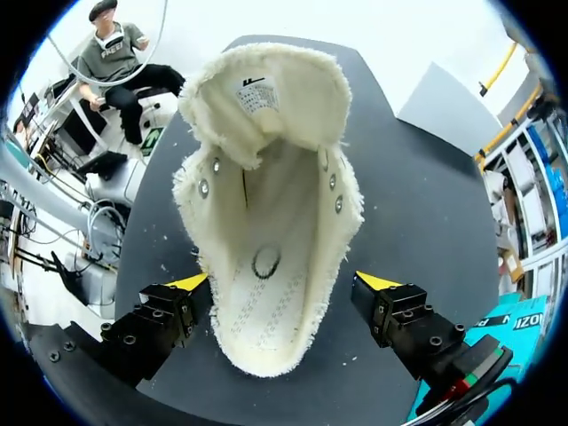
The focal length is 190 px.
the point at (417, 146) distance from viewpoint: 0.252 meters
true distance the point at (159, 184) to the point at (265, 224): 0.138 meters
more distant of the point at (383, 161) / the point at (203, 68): the point at (383, 161)
